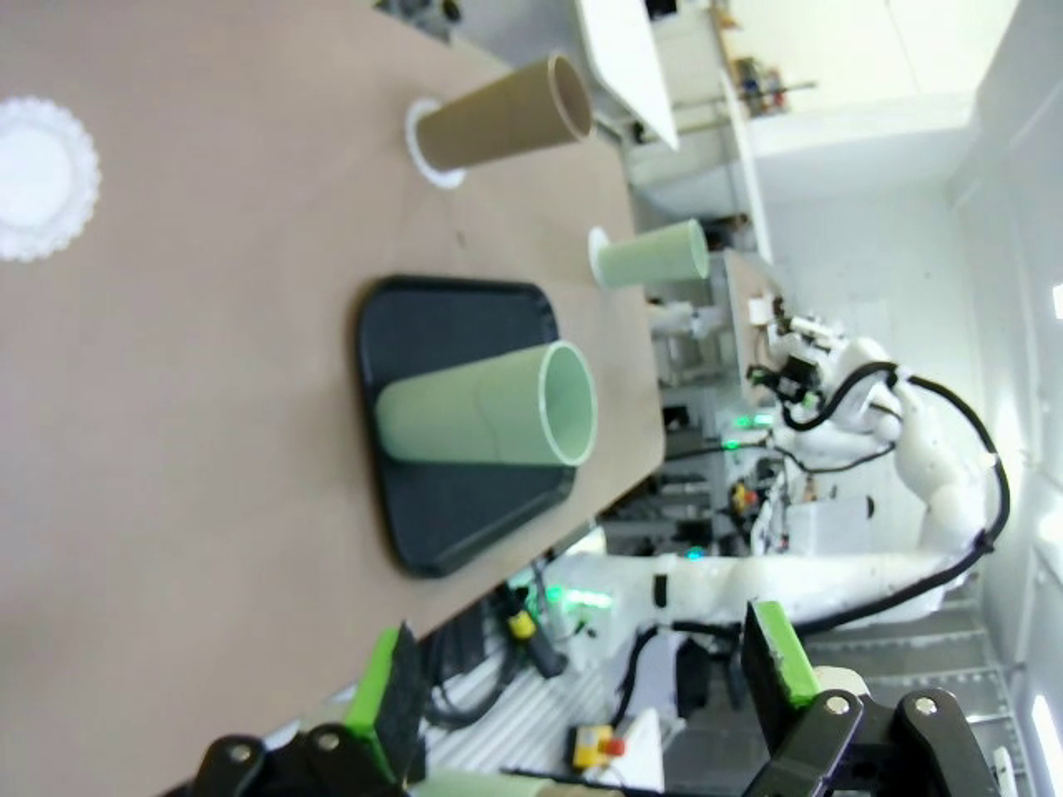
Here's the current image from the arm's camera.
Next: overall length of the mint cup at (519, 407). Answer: ~17.0 cm
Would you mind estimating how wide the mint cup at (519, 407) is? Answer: ~7.2 cm
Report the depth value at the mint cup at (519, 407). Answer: ~39.1 cm
